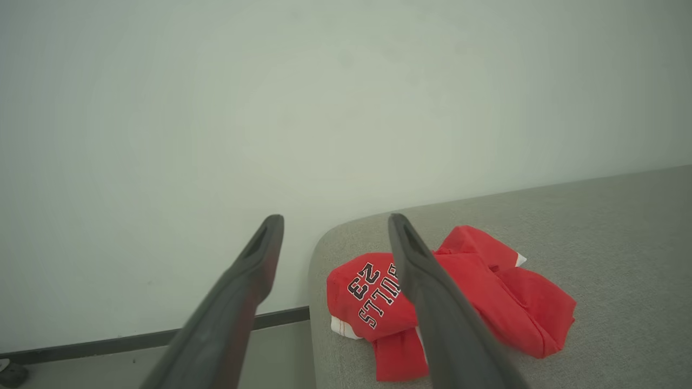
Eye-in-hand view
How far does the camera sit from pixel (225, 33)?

40.4 cm

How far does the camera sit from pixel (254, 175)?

51.8 cm

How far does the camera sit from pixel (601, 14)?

42.6 cm

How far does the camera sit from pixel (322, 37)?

41.8 cm

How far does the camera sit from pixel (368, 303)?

22.6 cm

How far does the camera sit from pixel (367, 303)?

22.6 cm

